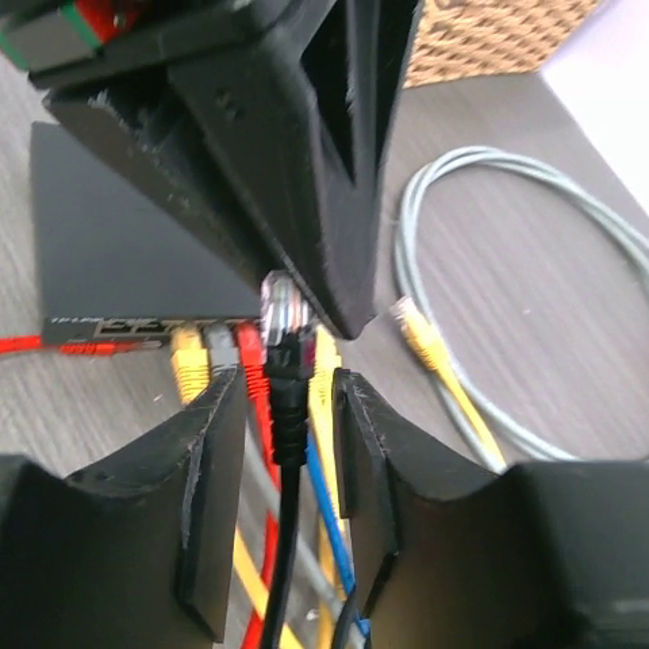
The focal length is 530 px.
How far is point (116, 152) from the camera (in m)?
0.105
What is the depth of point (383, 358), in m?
0.299
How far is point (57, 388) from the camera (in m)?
0.220
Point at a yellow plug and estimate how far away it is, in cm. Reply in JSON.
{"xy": [188, 352], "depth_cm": 22.3}
